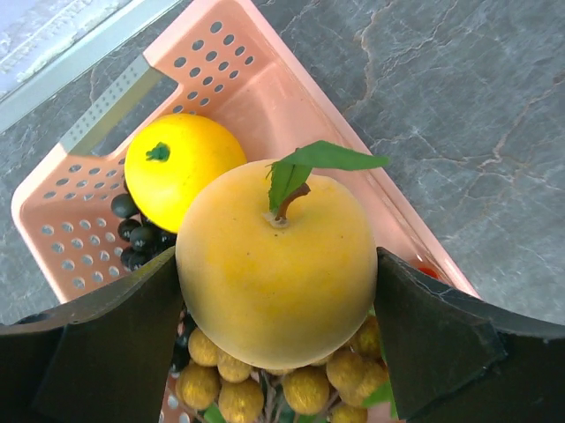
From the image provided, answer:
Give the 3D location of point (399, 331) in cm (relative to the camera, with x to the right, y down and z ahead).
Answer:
(3.8, 3.9, 11.3)

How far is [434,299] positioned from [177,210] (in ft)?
0.532

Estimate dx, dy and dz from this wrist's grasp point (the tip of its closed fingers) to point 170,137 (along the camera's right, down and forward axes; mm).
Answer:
(-64, -61, 55)

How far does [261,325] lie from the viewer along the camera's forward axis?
10.4 cm

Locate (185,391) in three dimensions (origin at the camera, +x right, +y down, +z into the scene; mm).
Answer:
(-59, 109, 207)

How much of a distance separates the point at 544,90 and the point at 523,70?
1.8cm

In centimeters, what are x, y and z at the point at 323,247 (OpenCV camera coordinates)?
(1.3, 1.1, 10.7)

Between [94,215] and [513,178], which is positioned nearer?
[513,178]

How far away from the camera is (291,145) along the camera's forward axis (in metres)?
0.256

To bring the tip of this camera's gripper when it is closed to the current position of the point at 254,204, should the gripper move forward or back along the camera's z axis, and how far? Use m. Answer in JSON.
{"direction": "back", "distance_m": 0.037}

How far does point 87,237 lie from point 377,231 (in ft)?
0.712

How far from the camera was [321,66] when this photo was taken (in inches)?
9.81

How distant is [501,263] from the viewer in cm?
22.3

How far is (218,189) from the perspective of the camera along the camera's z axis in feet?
0.392

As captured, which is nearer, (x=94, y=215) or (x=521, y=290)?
(x=521, y=290)

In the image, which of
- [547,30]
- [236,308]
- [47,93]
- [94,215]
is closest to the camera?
[236,308]

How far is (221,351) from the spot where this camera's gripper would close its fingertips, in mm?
97

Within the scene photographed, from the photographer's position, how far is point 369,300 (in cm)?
11.8

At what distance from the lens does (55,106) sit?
0.321 metres

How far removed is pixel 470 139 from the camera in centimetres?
22.5

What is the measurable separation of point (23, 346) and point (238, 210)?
0.067 meters

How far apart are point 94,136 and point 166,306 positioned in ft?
0.484

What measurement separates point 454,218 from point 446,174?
0.099 ft

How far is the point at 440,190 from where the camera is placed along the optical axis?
23.1cm

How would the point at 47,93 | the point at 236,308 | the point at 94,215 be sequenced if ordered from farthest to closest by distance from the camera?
the point at 47,93
the point at 94,215
the point at 236,308

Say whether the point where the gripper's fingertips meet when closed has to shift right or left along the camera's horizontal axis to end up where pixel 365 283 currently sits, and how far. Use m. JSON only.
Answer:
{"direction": "right", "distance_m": 0.029}

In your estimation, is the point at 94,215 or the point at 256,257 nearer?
the point at 256,257
